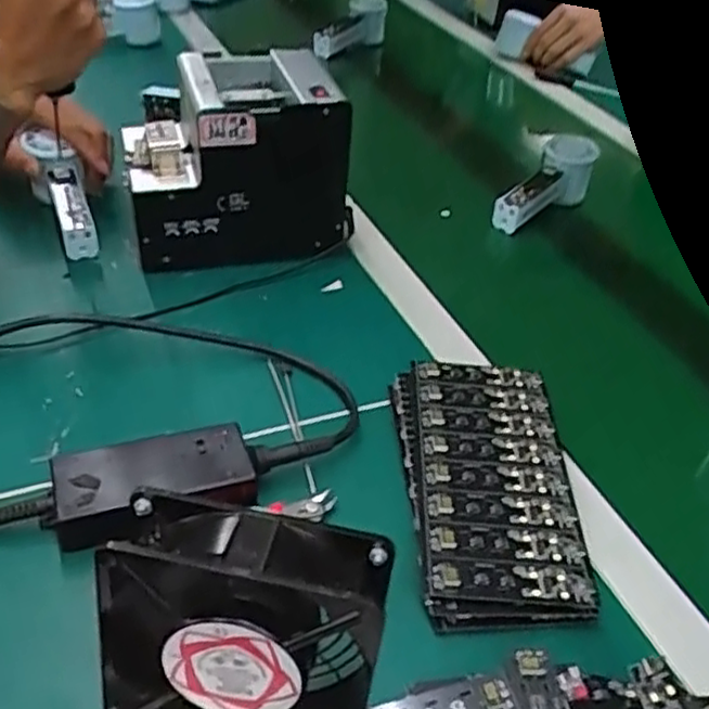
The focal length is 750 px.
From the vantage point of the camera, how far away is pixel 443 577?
0.42 m

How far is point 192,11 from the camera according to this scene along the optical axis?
3.965ft

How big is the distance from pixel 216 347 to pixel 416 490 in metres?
0.20

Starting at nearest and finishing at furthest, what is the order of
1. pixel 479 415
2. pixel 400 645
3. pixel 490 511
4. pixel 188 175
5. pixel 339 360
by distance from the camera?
pixel 400 645, pixel 490 511, pixel 479 415, pixel 188 175, pixel 339 360

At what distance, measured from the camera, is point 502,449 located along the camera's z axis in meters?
0.50

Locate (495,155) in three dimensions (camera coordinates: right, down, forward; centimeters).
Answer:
(26.5, -37.3, 141.3)

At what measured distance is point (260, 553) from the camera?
302 mm

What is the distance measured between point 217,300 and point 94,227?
133 millimetres

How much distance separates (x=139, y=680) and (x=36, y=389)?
27.1 cm

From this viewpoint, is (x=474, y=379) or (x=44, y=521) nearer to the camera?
(x=44, y=521)

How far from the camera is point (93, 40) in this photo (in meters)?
0.59

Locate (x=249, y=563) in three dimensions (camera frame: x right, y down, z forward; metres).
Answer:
(-0.041, 0.083, 0.298)

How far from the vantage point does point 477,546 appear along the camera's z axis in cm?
44.2

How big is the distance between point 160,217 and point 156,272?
0.06m

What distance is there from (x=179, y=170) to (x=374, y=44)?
678mm

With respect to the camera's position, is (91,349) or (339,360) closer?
(91,349)

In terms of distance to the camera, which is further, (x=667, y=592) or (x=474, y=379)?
(x=474, y=379)

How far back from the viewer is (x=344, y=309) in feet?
2.23

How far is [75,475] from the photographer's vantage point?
0.44 meters

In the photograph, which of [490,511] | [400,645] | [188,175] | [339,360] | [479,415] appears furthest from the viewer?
[339,360]

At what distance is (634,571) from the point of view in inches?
17.79

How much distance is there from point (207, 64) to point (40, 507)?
419 millimetres

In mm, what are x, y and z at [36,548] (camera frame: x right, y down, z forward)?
(-185, 112, 437)
